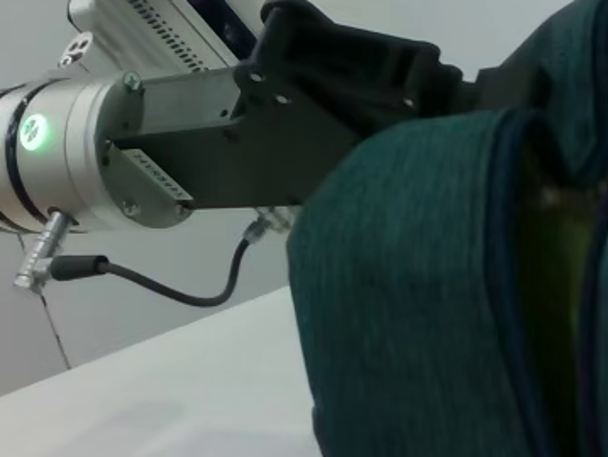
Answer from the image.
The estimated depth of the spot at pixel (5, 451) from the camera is 604 mm.
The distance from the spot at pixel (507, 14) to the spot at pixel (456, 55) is 98 mm.
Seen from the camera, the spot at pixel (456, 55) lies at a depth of 887 mm.
